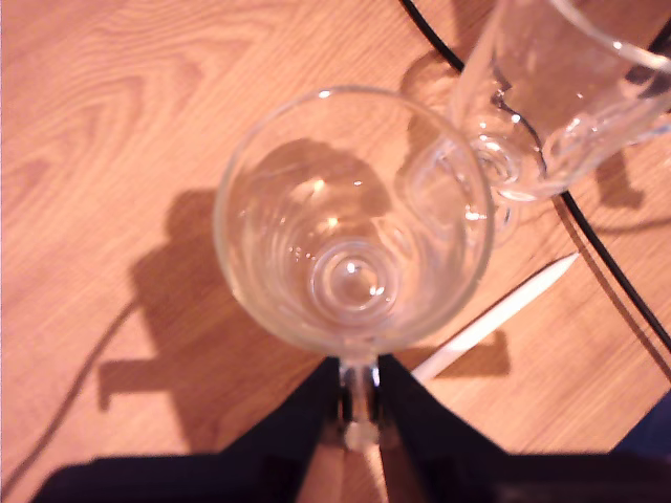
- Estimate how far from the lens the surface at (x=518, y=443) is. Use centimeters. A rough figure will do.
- 22 cm
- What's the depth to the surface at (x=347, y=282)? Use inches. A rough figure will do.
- 6 in
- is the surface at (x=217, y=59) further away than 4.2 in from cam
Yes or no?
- yes
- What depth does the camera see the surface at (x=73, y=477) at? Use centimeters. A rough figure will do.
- 6 cm
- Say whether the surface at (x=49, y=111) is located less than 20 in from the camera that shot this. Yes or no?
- yes
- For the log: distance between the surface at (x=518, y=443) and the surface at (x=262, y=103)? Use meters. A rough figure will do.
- 0.21 m
